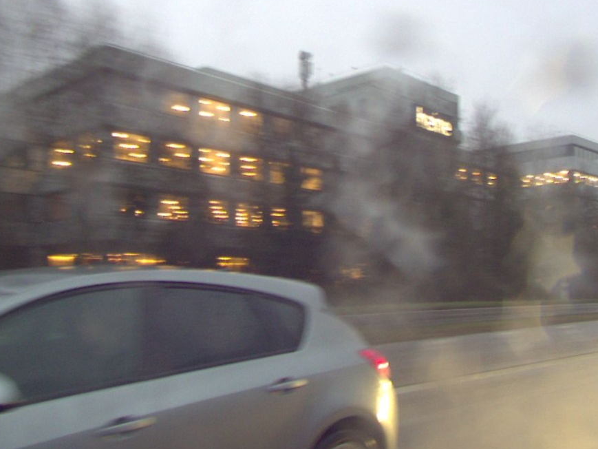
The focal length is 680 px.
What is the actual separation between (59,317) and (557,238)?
186 feet

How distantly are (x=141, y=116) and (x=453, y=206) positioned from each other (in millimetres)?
22531

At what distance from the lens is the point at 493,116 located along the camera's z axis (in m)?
50.1

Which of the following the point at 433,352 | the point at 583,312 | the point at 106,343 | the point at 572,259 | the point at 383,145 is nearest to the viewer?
the point at 106,343

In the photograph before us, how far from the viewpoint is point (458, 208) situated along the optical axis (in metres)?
41.1

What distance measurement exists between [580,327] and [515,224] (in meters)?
36.6

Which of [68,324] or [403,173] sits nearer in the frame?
[68,324]

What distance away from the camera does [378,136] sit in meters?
35.5

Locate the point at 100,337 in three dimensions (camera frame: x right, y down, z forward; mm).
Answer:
(-1234, 675, 4132)

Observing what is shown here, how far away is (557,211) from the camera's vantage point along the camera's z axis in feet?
192

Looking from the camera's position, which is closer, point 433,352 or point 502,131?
point 433,352

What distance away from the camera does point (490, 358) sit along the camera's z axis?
11.1 metres

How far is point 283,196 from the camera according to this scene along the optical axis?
112 feet

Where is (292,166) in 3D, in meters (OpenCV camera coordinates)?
(-0.36, -2.75, 34.25)

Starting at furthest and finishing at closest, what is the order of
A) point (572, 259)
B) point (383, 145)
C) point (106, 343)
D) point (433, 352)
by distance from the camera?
1. point (572, 259)
2. point (383, 145)
3. point (433, 352)
4. point (106, 343)

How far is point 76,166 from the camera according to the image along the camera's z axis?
20628 millimetres

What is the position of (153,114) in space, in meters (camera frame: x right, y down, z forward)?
(-5.07, -3.67, 23.69)

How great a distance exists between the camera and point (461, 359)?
1106 centimetres

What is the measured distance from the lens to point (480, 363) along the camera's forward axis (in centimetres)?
1061

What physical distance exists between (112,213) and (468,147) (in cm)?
2498

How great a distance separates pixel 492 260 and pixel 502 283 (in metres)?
3.54

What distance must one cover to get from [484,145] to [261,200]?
23176mm

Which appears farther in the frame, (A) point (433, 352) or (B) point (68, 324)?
(A) point (433, 352)
